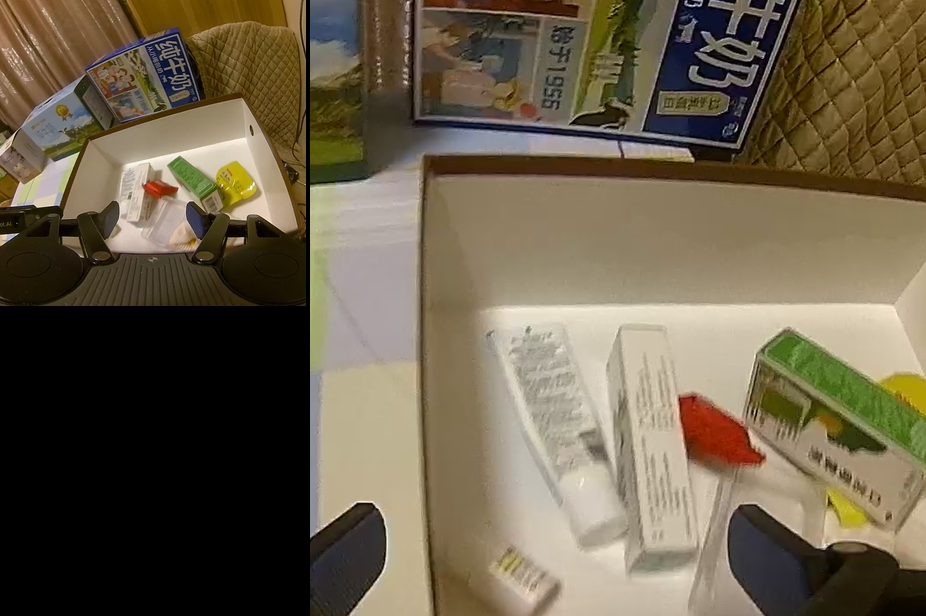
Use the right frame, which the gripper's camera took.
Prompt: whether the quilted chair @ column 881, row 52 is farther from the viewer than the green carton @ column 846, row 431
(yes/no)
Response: Yes

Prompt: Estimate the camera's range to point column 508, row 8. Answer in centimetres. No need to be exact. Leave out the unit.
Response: 43

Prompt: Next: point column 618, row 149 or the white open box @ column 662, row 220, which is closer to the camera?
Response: white open box @ column 662, row 220

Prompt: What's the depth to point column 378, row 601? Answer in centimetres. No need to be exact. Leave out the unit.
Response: 27

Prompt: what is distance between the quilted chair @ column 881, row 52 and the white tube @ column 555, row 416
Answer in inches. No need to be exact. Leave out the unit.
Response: 19

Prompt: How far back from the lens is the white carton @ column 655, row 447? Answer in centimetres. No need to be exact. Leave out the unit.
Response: 31

